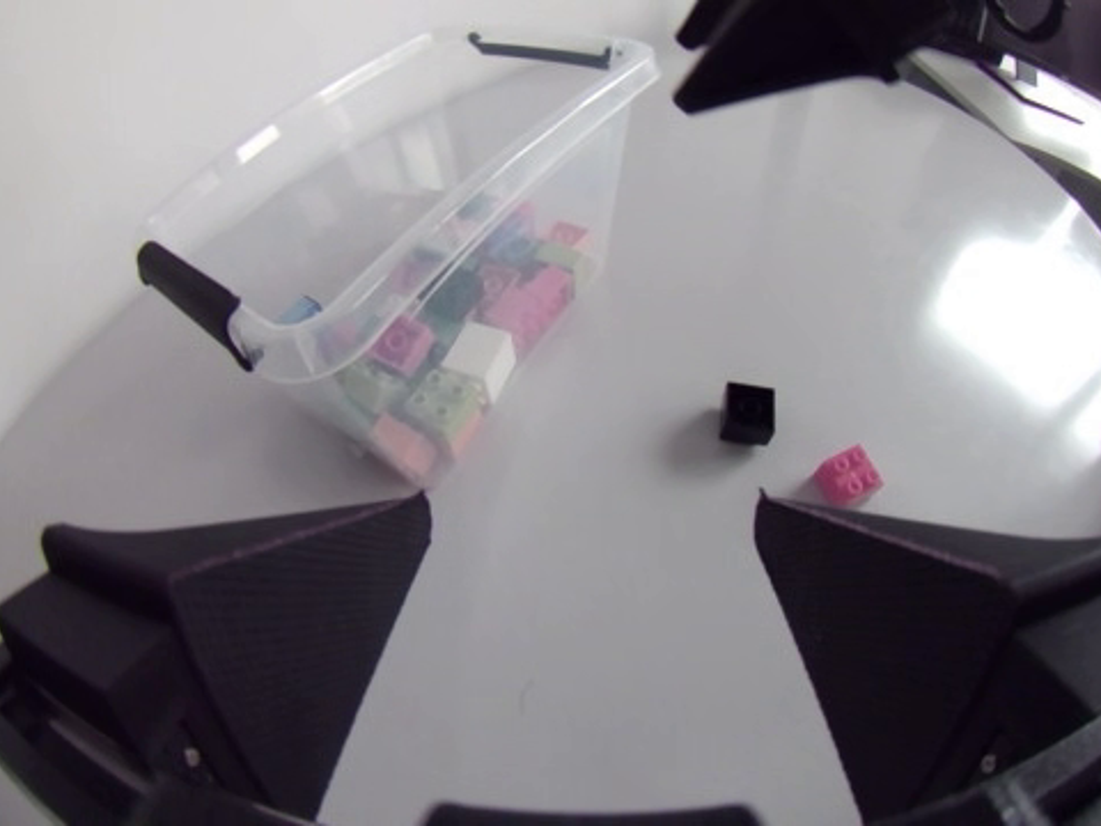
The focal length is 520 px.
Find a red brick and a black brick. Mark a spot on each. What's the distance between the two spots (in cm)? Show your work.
Red brick: pixel (847, 478), depth ≈ 28.0 cm
Black brick: pixel (751, 414), depth ≈ 30.5 cm
Offset across the image ≈ 6.7 cm
Depth offset = 30.5 - 28.0 = 2.5 cm
Distance = √(offset across the image² + depth offset²) = √(6.7² + 2.5²) = 7.2 cm
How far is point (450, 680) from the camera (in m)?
0.236
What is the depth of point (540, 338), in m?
0.366
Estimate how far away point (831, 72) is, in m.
0.133
